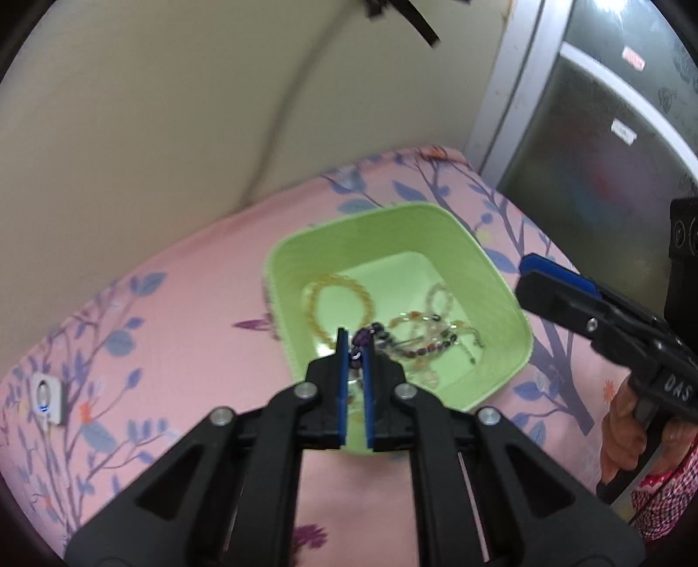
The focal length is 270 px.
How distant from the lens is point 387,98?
266 millimetres

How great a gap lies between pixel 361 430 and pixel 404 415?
10.4 centimetres

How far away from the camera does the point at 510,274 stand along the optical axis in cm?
26.9

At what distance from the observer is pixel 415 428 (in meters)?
0.07

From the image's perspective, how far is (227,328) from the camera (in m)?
0.22

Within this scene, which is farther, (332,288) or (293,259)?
(332,288)

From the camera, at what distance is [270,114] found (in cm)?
21.2

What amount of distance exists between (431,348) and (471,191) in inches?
9.79

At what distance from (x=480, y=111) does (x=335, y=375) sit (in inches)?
18.97

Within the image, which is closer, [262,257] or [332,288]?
[332,288]

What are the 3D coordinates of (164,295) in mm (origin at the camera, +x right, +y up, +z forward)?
(-199, -20, 235)

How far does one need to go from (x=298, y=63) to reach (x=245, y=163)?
114 mm

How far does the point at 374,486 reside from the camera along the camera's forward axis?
16.0 cm

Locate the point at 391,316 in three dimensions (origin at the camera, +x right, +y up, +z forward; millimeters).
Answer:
(35, -35, 234)

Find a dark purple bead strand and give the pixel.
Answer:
(364, 338)

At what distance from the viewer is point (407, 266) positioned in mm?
263

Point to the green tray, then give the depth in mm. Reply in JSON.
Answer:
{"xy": [498, 281], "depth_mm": 203}

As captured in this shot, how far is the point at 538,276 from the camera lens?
0.10 m

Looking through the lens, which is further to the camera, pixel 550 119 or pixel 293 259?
pixel 550 119
